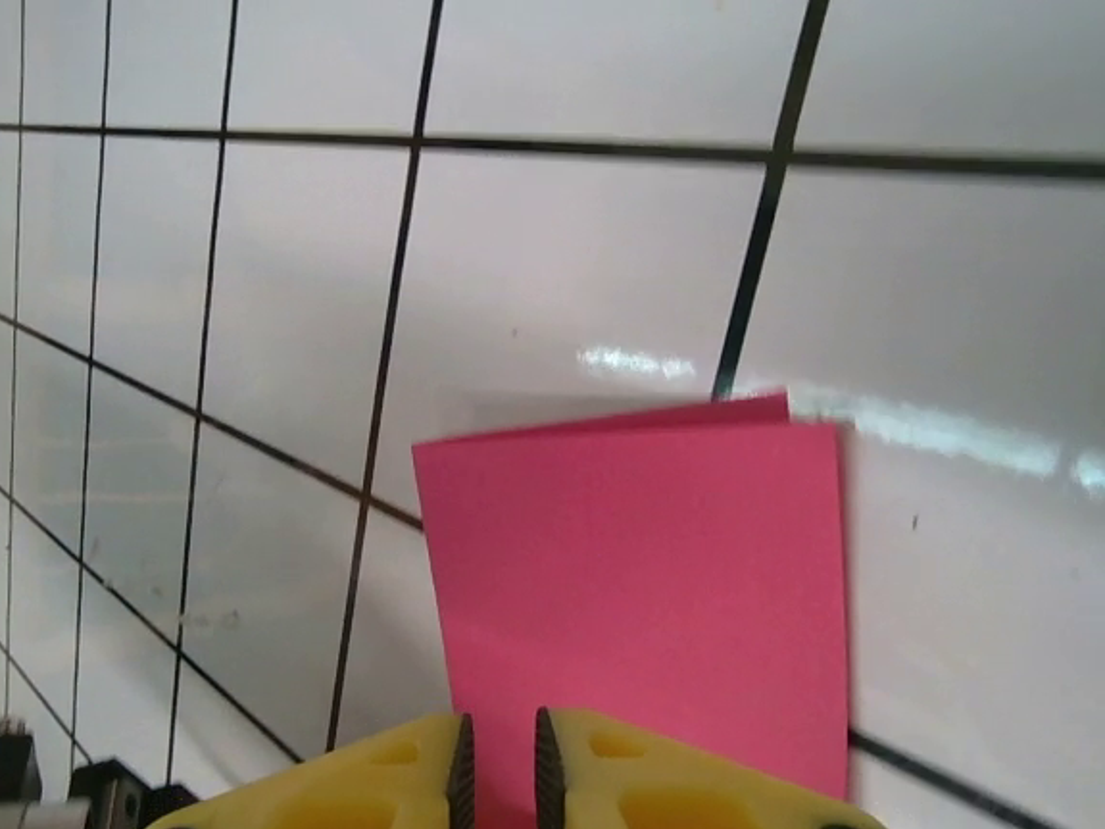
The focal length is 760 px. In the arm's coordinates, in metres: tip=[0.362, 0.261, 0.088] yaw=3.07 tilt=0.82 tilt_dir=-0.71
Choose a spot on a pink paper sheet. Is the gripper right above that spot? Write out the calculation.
Pink paper sheet: pixel (637, 572)
Where the gripper would land: (752, 633)
Gap right in the image ≈ -0.025 m
Gap up in the image ≈ 0.010 m
Image right, in the arm's axes = (cos(yaw), sin(yaw)) = (cos(3.07), sin(3.07)) = (-0.997, 0.072)
Image up, in the arm's axes = (-sin(yaw), cos(yaw)) = (-0.072, -0.997)
Move = gap right × image right + gap up × image up = -0.025 × (-0.997, 0.072) + 0.010 × (-0.072, -0.997) = (0.024, -0.012) m
Target = tip + move = (0.362, 0.261) + (0.024, -0.012) = (0.386, 0.249) m
Distance to move = √(0.024² + (-0.012)²) = 0.027 m
Lined up (within 0.02 m)? 0.027 ≥ 0.02, so no
